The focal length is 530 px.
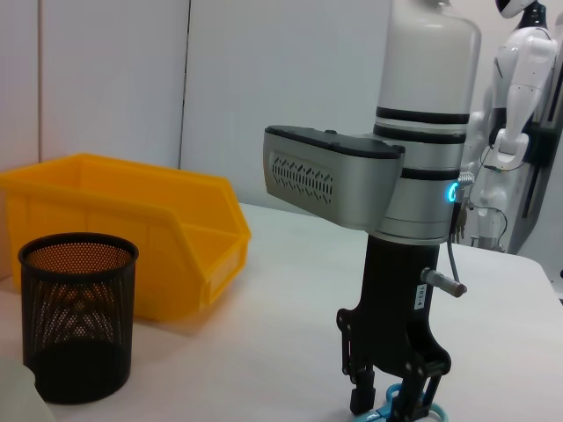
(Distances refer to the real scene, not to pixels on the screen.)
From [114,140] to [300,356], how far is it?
408 mm

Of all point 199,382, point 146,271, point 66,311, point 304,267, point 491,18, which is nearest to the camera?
point 66,311

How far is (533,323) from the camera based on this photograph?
0.609m

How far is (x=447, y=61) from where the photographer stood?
0.291 m

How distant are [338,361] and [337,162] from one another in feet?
0.839

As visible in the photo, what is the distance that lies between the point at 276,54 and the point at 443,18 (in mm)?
614

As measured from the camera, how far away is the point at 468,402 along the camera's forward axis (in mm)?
452

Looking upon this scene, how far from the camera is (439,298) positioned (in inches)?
25.36

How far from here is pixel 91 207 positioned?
485mm

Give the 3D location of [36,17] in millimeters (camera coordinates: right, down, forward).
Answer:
(-235, -193, 531)

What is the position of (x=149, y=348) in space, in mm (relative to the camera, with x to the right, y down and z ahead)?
(-110, 119, 473)

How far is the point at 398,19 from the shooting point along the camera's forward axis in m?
0.299

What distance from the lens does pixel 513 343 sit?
1.835 feet

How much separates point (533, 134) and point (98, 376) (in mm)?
1852

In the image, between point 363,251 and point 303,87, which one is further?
point 303,87

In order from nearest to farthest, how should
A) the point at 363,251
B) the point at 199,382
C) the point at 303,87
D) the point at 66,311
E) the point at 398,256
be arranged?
the point at 398,256 < the point at 66,311 < the point at 199,382 < the point at 363,251 < the point at 303,87

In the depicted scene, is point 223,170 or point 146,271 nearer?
point 146,271

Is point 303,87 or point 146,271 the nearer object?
point 146,271

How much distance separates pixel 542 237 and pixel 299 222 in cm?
147.9

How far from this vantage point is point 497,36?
250.2 cm

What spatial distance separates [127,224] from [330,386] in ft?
0.742

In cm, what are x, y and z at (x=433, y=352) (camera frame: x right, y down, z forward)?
(9.9, 8.8, 33.9)

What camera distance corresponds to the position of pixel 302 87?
0.885 meters
